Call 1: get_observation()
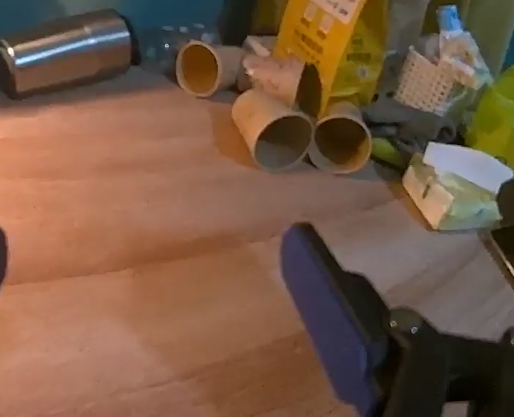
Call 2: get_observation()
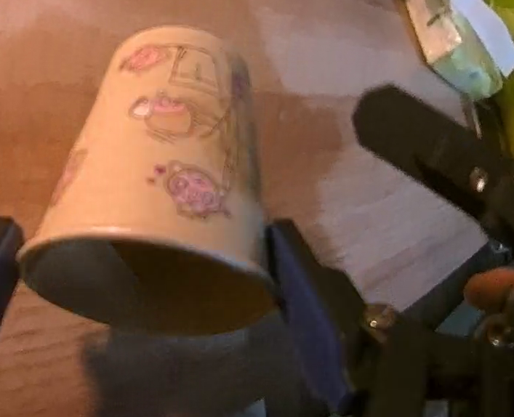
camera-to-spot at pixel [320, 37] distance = 29.7 centimeters
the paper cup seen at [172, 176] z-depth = 9.8 centimeters
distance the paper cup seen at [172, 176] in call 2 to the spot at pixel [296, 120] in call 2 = 16.5 centimeters
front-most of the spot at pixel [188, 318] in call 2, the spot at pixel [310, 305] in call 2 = the spot at pixel [310, 305] in call 2
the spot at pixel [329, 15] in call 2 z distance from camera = 31.5 centimeters
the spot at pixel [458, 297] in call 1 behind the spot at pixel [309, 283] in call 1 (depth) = 31.4 centimeters
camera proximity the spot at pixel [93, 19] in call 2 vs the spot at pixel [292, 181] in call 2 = the spot at pixel [93, 19] in call 2
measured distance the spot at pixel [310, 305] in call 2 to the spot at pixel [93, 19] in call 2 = 15.6 centimeters
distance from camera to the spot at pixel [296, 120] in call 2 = 25.2 centimeters
